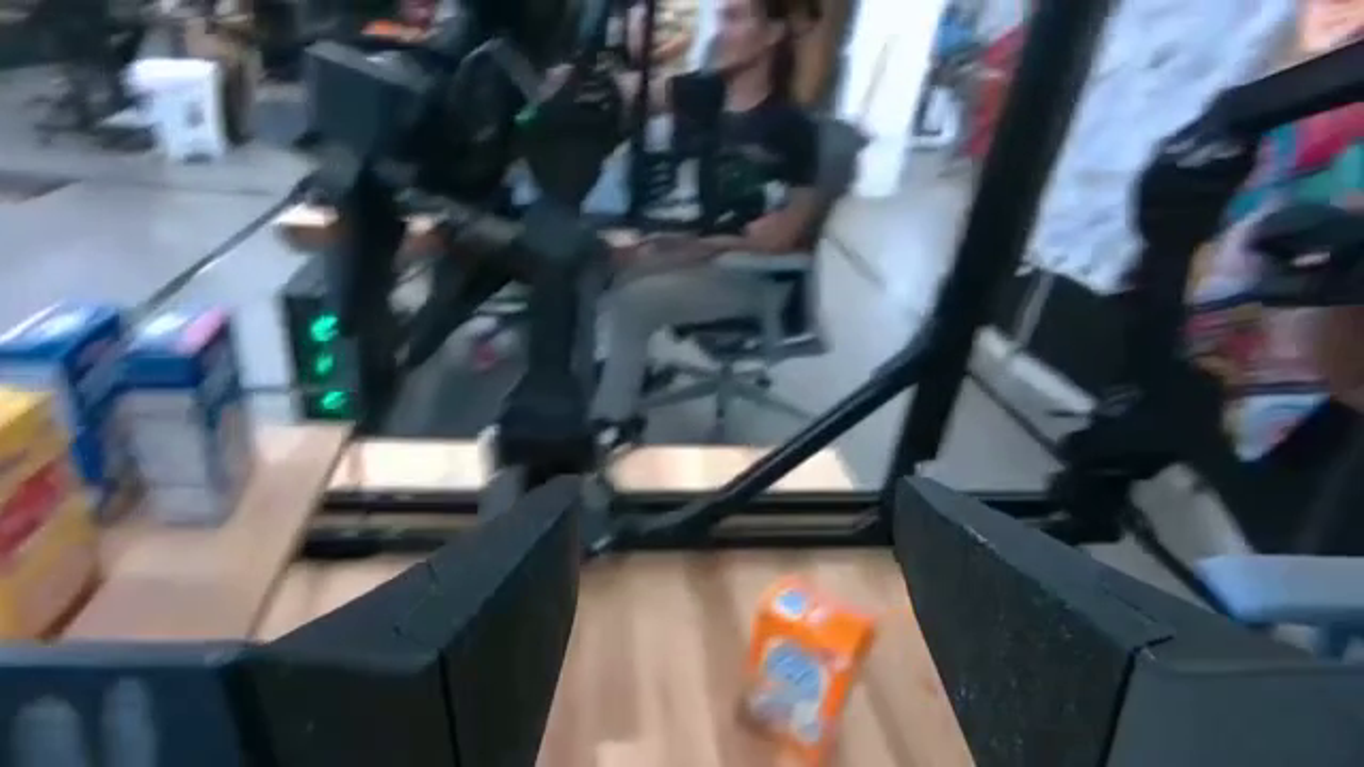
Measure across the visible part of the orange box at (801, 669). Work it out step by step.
True size: about 7.5 cm
Endpoints: (751, 649), (850, 689)
Size in the image = sqrt((850 - 751)^2 + (689 - 649)^2) = 107 px
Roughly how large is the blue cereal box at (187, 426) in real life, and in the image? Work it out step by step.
True size: about 13.7 cm
Endpoints: (166, 312), (206, 523)
Size in the image = sqrt((206 - 166)^2 + (523 - 312)^2) = 215 px
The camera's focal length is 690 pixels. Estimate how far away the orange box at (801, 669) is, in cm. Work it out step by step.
Depth = focal length * true size / size in the image = 690 * 7.5 / 107 = 48.4 cm
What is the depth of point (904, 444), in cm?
67.7
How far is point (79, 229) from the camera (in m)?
3.296
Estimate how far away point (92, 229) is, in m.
3.313
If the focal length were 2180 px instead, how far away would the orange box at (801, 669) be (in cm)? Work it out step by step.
Depth = focal length * true size / size in the image = 2180 * 7.5 / 107 = 152.8 cm
